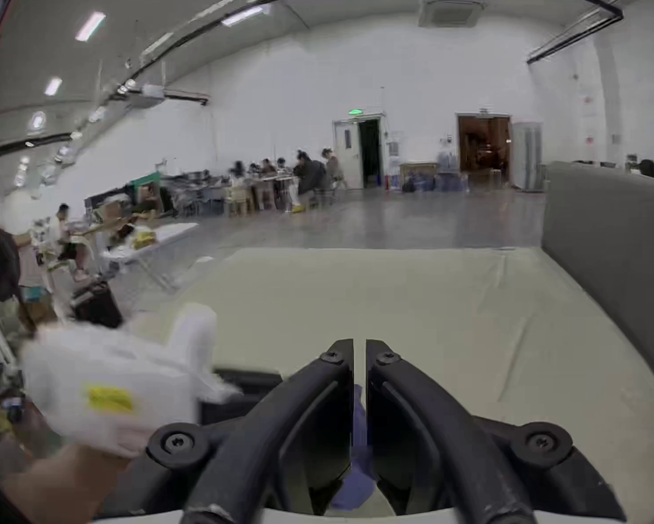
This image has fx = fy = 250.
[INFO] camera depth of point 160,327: 94.7 cm
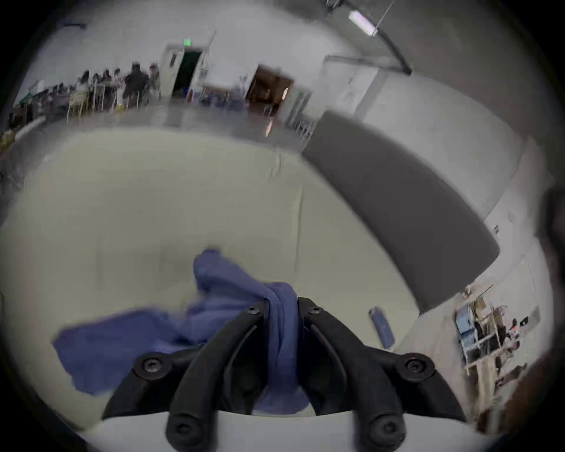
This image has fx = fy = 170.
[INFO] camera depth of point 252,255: 45.1 cm
